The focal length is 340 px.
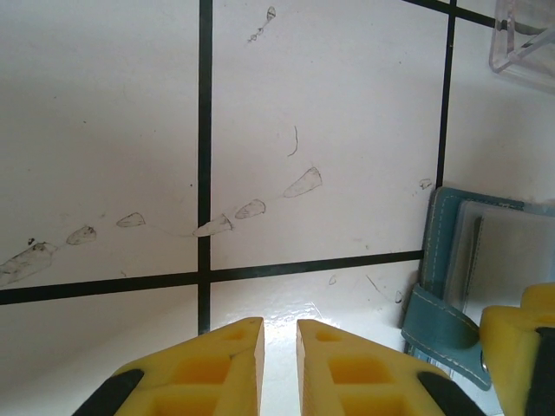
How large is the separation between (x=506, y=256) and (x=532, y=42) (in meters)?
0.09

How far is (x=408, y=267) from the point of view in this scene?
14.3cm

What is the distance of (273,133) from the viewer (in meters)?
0.11

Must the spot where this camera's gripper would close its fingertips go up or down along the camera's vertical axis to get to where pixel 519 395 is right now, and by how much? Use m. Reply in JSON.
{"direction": "down", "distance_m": 0.022}

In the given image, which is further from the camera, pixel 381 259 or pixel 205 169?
pixel 381 259

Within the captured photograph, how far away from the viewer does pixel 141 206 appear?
0.319ft

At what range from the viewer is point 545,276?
174 mm

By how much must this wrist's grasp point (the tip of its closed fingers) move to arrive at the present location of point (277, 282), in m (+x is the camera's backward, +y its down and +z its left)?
(-0.024, -0.009, 0.001)

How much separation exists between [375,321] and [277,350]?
44 mm

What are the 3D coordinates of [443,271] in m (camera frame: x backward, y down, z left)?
(-0.144, 0.026, -0.071)

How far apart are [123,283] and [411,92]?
0.12 meters

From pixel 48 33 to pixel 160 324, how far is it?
0.08m

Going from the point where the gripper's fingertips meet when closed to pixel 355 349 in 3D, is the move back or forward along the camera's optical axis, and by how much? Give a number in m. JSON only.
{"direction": "back", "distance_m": 0.022}

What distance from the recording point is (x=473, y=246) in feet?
0.47

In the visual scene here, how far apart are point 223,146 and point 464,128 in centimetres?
10.7

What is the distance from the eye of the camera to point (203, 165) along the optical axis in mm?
103

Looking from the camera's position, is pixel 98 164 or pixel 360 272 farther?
pixel 360 272

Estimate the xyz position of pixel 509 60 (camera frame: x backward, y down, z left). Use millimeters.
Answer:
(-150, -66, -104)

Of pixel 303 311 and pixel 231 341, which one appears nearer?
pixel 231 341

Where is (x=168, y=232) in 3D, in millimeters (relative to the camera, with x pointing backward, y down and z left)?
(-101, 7, 32)

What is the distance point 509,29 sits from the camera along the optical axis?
15.0 centimetres

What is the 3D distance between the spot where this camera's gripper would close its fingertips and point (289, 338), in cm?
3.1

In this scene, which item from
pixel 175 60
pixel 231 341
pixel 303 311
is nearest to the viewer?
pixel 231 341

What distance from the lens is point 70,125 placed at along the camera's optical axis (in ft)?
0.29

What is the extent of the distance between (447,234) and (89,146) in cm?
13.4

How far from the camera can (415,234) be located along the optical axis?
14.2cm

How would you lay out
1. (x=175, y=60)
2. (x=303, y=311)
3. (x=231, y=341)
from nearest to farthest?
(x=231, y=341)
(x=175, y=60)
(x=303, y=311)
